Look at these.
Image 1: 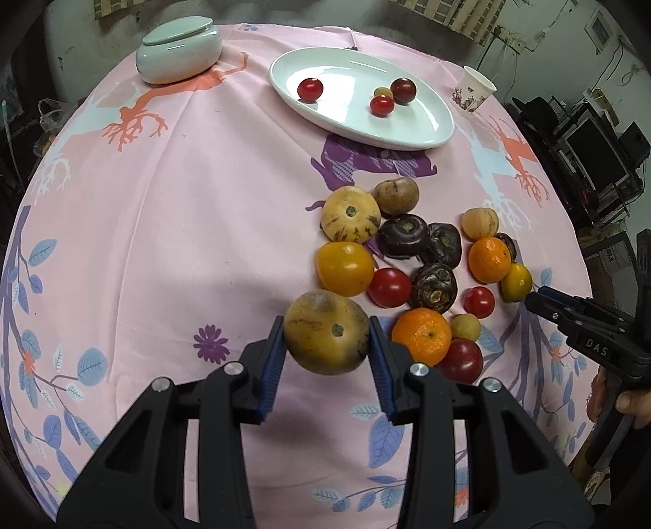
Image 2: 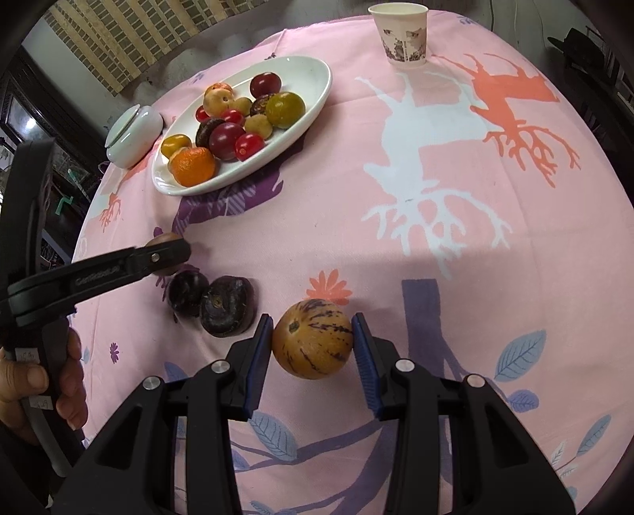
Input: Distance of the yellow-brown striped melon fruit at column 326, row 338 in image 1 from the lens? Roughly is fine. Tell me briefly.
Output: That's 10 centimeters.
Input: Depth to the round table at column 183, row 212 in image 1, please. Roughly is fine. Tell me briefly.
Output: 18 centimeters or so.
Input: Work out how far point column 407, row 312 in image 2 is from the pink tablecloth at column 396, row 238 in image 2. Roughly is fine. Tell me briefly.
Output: I'd say 5 centimeters.
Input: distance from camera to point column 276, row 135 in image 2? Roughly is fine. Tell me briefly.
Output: Maybe 23 centimeters.
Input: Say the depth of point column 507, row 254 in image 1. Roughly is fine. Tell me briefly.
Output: It's 20 centimeters away.
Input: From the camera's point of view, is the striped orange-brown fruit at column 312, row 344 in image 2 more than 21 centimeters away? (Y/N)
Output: N
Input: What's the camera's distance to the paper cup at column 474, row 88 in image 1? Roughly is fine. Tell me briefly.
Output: Approximately 30 centimeters.
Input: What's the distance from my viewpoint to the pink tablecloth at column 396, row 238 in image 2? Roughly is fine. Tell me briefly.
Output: The depth is 16 centimeters.
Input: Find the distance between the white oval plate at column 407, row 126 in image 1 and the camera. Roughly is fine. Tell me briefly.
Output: 28 centimeters.
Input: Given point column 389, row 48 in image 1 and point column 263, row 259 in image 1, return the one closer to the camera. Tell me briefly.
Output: Point column 263, row 259 in image 1 is closer to the camera.
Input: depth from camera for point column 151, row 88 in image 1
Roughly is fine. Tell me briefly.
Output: Somewhere near 24 centimeters.
